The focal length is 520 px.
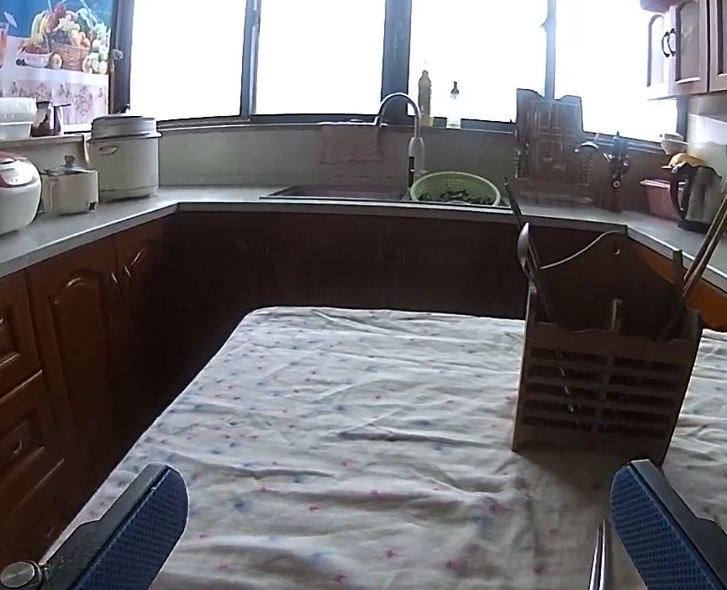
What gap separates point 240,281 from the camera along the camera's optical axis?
1.64 metres

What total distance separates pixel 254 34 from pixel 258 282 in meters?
1.26

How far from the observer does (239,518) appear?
0.33 m

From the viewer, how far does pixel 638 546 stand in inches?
3.45

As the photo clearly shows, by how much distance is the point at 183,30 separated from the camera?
2.16 metres

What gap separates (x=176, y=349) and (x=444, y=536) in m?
1.54

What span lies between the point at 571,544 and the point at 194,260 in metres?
1.53

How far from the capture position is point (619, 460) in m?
0.39

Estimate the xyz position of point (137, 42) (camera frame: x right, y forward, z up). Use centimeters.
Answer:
(-113.2, 218.8, 125.5)

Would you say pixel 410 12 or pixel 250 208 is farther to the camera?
pixel 410 12

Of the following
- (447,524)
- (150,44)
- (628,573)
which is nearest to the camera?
(628,573)

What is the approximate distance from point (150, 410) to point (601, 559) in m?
1.51

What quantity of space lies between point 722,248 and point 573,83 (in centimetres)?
116.9

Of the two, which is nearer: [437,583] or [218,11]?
[437,583]

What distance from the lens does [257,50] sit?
7.081 ft

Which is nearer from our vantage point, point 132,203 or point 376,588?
point 376,588

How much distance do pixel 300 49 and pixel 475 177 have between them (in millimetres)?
1031

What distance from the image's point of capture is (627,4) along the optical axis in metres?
1.74

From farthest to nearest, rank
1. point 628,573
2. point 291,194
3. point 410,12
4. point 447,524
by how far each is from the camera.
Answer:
point 410,12 → point 291,194 → point 447,524 → point 628,573

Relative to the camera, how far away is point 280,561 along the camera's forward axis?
289 mm

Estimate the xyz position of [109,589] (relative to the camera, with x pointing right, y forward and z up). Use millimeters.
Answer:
(-45, 71, -50)

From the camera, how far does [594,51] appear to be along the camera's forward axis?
196.6cm

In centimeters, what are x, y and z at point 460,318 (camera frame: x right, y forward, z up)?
(13.4, 70.9, -3.3)
